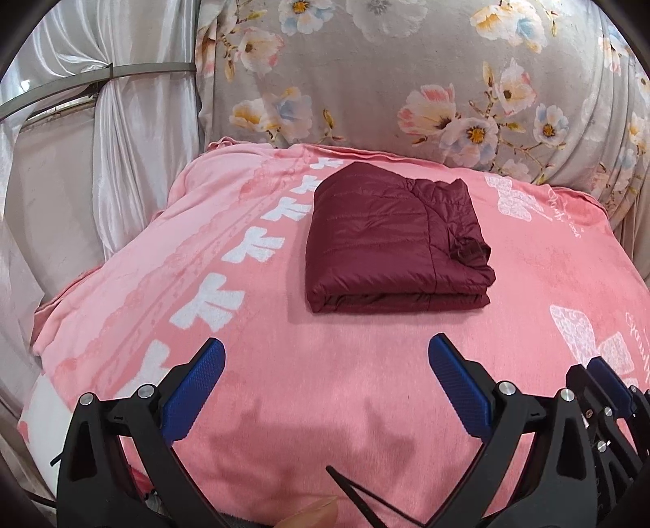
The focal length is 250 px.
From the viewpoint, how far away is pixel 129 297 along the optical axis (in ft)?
1.104

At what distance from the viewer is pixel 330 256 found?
0.969 feet

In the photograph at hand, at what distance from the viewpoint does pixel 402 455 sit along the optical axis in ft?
0.554

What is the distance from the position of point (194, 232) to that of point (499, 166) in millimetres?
956

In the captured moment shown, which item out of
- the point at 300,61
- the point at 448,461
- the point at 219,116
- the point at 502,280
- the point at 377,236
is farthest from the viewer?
the point at 219,116

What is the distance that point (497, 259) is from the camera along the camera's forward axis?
37.9cm

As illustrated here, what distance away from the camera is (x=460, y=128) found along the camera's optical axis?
0.599 metres

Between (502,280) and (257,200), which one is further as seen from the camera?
(257,200)

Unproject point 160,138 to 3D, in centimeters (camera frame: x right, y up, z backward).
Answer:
(-47.0, 35.8, -53.4)

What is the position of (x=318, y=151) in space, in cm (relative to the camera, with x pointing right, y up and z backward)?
(-2.1, 37.3, -77.4)

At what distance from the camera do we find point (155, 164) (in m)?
0.546

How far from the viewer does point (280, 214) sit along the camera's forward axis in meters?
0.534

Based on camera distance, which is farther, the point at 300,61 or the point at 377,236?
the point at 300,61

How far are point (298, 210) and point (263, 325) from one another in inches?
12.41

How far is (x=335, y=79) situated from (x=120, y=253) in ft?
2.394

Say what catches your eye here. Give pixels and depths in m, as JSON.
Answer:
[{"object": "pink blanket", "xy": [325, 385], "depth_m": 0.235}]

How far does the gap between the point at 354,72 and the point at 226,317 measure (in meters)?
0.693

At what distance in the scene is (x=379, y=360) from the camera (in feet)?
0.839
